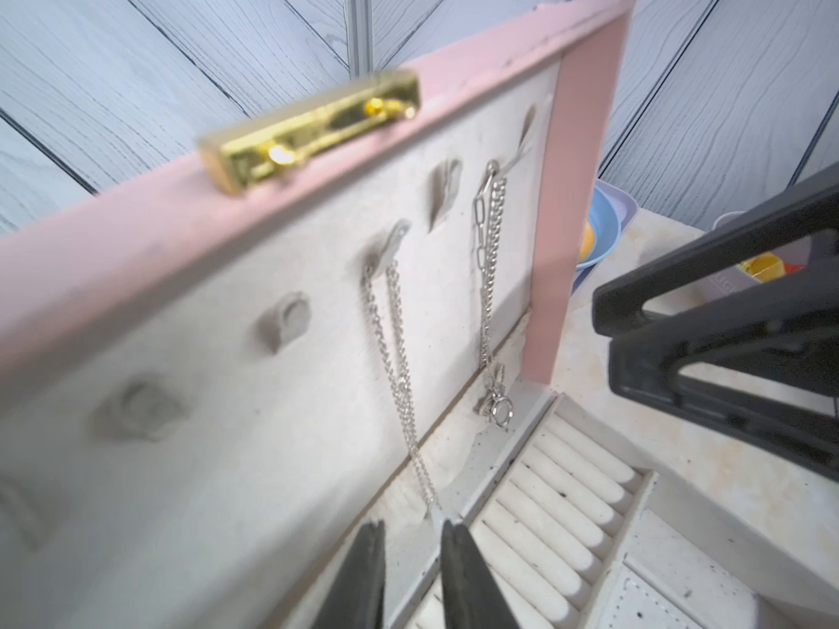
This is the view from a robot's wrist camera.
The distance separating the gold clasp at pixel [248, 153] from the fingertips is 9 cm.
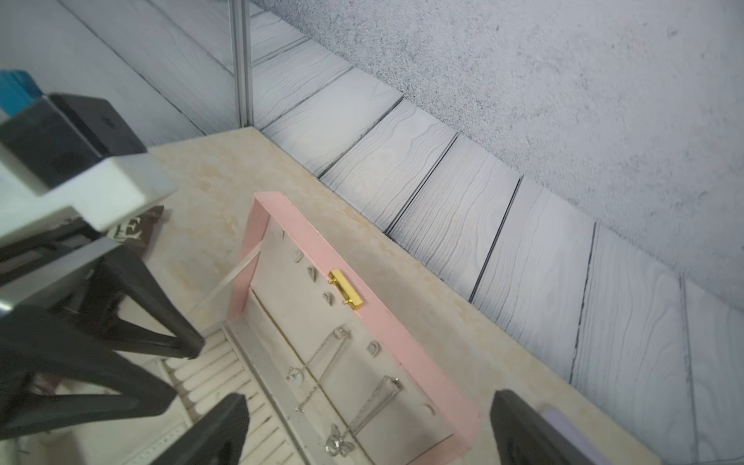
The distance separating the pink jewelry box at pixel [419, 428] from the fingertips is 11 cm.
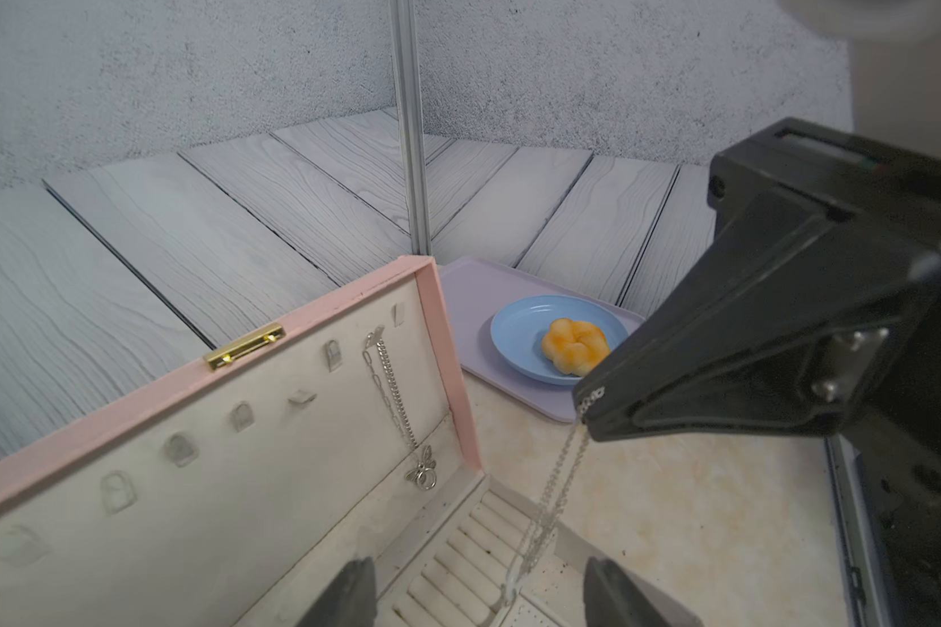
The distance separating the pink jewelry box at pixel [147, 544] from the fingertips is 15 cm.
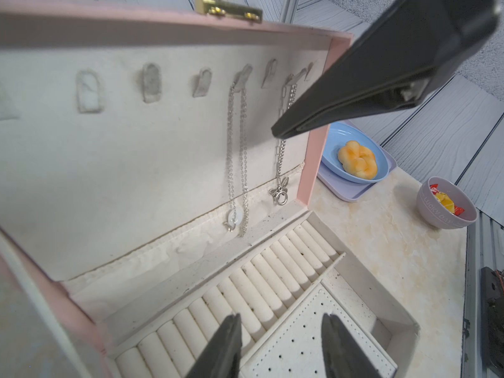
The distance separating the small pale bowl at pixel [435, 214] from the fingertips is 45 cm.
